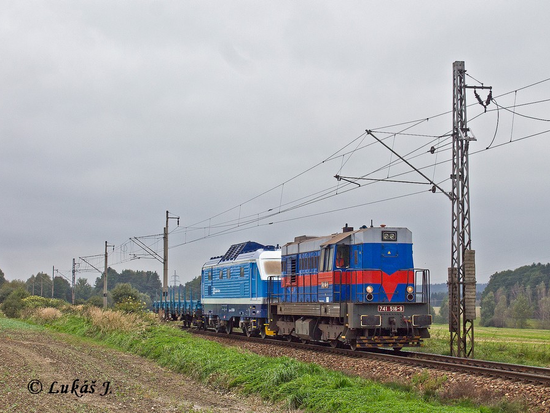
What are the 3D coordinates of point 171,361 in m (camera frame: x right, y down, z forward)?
(-3.22, 4.84, 18.15)

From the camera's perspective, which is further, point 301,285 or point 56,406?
point 301,285

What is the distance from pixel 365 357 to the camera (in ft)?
59.1

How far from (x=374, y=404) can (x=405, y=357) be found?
269 inches

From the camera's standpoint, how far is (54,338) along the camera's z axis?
27.6 meters

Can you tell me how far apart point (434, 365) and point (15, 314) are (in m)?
50.0

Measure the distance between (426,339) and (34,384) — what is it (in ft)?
58.4

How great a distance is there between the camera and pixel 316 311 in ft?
68.2

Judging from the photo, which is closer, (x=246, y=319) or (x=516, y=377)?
(x=516, y=377)

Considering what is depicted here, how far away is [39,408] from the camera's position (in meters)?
10.7

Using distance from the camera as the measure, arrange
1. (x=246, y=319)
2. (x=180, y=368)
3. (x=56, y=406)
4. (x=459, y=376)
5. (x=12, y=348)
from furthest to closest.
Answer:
(x=246, y=319), (x=12, y=348), (x=180, y=368), (x=459, y=376), (x=56, y=406)

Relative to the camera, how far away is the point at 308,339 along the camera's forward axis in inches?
871

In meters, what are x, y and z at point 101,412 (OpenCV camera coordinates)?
(-3.19, 3.79, 10.68)

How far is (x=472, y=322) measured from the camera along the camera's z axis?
63.0ft

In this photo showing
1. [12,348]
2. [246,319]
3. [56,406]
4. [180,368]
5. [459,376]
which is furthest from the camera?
[246,319]

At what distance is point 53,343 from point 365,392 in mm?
17668

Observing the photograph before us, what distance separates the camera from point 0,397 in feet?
38.1

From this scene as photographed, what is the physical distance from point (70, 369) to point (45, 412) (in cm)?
616

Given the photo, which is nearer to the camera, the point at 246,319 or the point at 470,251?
the point at 470,251

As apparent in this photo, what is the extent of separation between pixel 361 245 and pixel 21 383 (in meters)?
11.2

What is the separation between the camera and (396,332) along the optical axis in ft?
63.5

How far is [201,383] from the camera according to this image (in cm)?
1516

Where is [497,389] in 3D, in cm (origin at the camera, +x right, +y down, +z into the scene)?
(462, 379, 1214)
